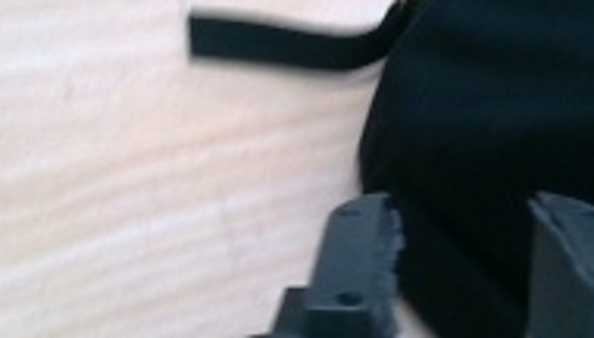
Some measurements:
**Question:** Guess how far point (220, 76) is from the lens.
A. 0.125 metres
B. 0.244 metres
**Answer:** B

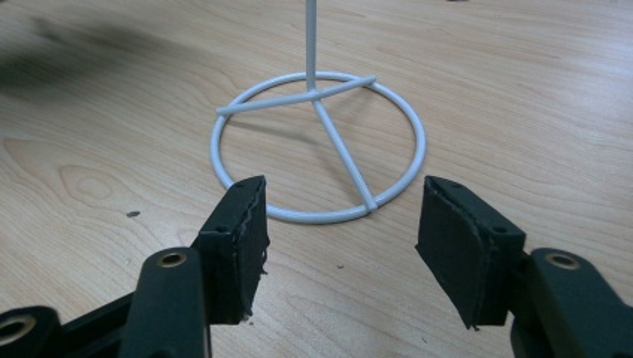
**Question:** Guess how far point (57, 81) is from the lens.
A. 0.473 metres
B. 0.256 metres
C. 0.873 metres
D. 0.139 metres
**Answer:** B

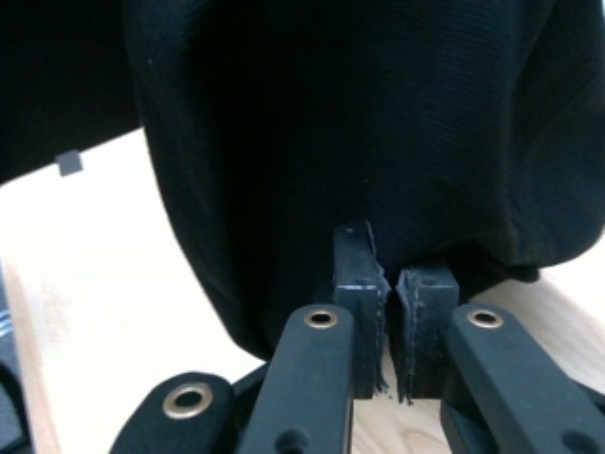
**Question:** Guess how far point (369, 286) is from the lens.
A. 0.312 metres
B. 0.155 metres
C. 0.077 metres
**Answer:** C

